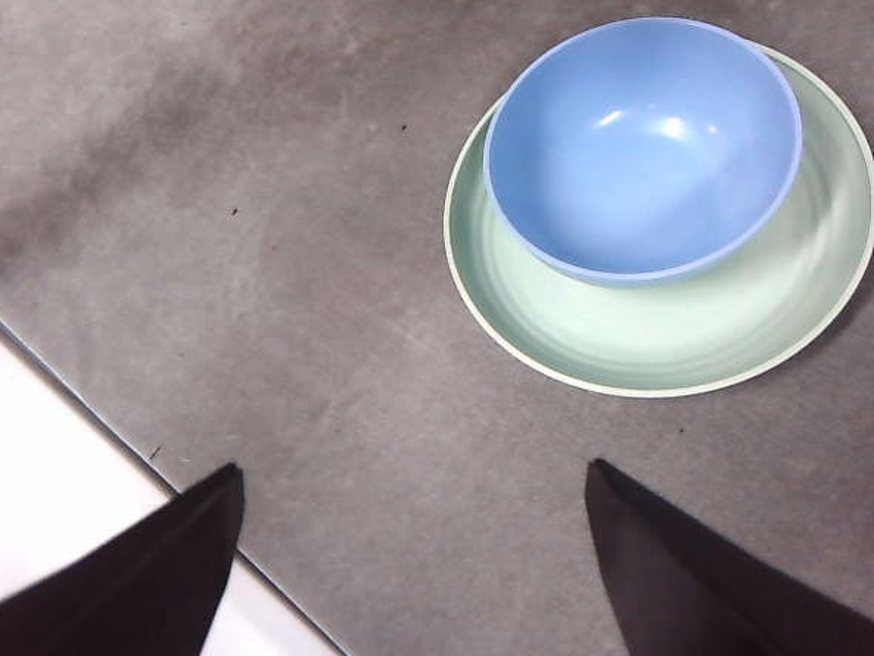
- the bowl at (641,145) left-right relation to gripper: right
- jaw tip to the plate at (697,325) distance: 24.5 cm
- Up/down (gripper camera) from the gripper's centerline to the bowl at (641,145): up
